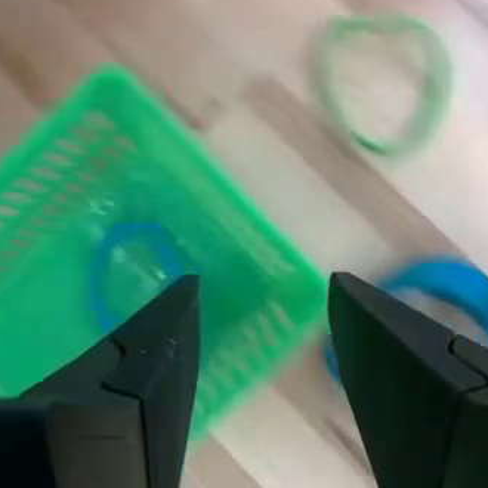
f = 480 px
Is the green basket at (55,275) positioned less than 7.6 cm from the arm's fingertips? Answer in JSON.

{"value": false}

